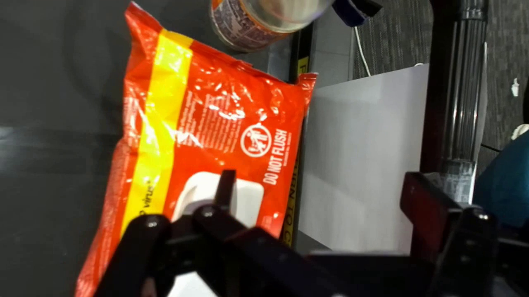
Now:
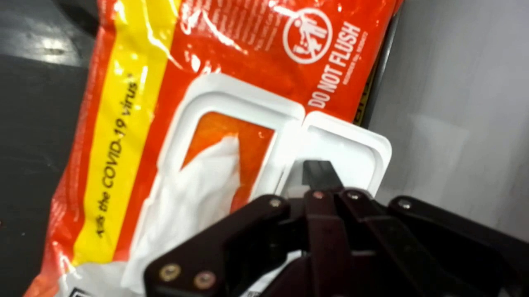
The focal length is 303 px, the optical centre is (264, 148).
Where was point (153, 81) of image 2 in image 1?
[163, 183]
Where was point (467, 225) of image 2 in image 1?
on the gripper
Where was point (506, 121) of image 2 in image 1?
[390, 170]
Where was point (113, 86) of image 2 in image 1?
[137, 189]
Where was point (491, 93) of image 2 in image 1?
[379, 152]
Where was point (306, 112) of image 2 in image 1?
[263, 187]
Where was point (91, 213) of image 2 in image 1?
hidden
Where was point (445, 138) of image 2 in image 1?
[359, 185]
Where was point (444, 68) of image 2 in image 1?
[349, 136]
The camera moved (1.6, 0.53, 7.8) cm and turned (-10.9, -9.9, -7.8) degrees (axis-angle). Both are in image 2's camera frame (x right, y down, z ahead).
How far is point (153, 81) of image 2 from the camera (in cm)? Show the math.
Same point in image 1: (163, 183)
Lens distortion: small
Corrected for the turn = (163, 183) rotated by (10.9, 9.9, 7.8) degrees = (219, 115)
Shift in x = 219 − 153 = 66 px
Pixels from centre = 219 − 264 = -45 px
Depth = (focal length × move right − pixels from centre × move ahead) ÷ shift = (303 × 1.6 − (-45) × 7.8) ÷ 66 = (484.8 − (-351)) ÷ 66 = 835.8 ÷ 66 = 12.7 cm
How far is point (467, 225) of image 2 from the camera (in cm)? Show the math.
Same point in image 1: it moves with the camera, so can't triangulate
Depth by eye ≈ 10.6 cm
